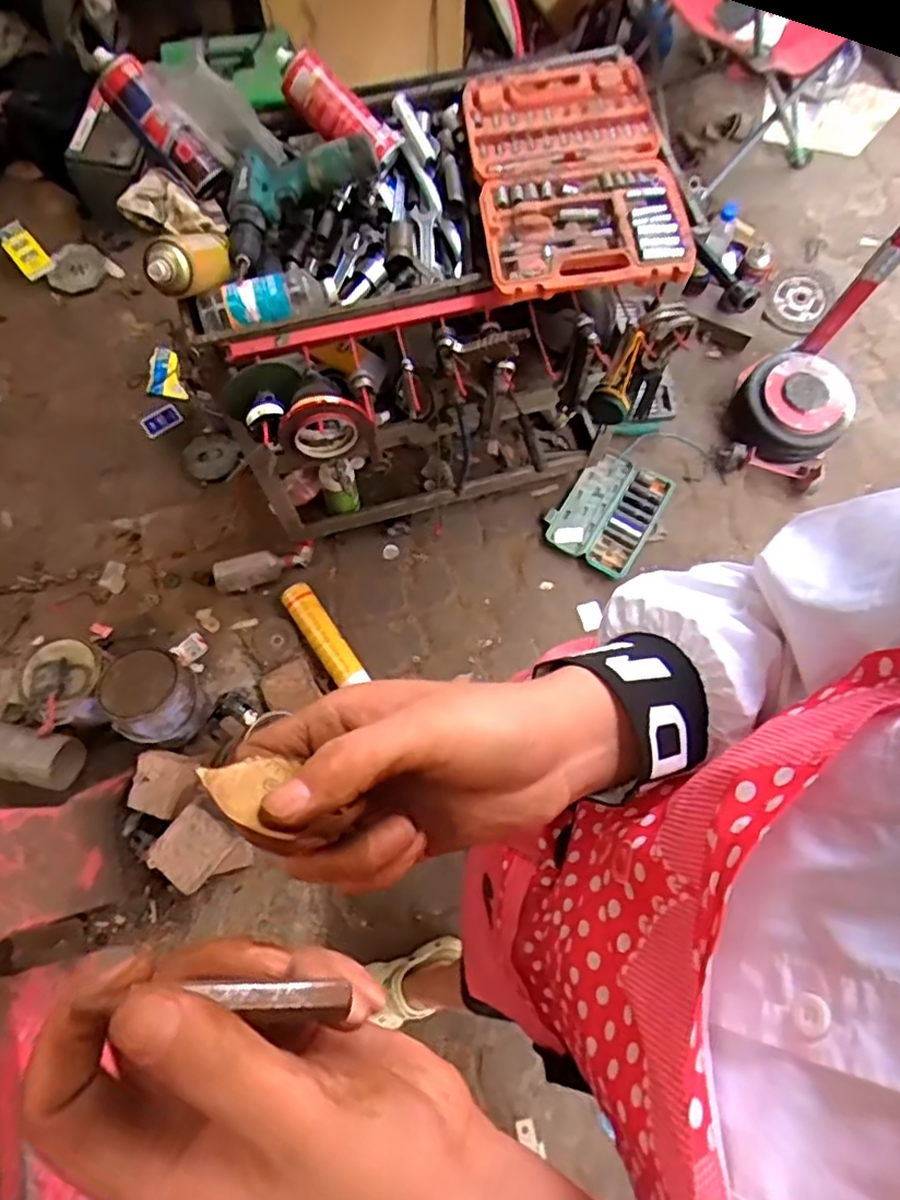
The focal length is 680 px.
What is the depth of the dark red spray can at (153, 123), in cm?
84.5
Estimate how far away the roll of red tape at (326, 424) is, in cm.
87.5
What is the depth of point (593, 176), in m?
0.849
